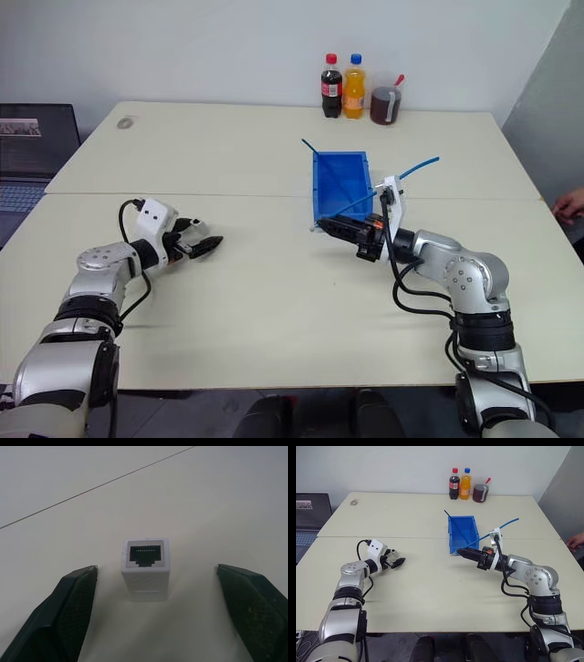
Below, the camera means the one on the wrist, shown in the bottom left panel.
In reality, the white coupler at (x=146, y=569) is 0.8 in wide.
